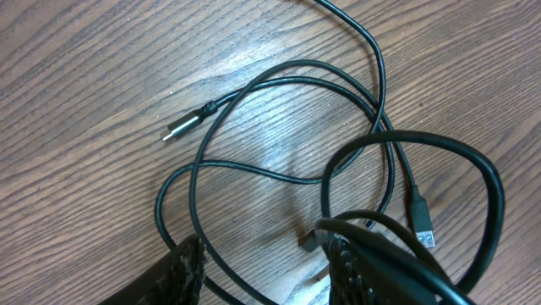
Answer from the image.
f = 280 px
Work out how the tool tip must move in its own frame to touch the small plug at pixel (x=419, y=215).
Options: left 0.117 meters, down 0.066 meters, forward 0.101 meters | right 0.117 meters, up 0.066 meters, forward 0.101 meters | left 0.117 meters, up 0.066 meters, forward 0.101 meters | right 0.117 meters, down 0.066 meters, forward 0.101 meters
right 0.117 meters, down 0.066 meters, forward 0.101 meters
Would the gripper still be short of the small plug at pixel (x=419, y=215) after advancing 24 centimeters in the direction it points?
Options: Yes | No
No
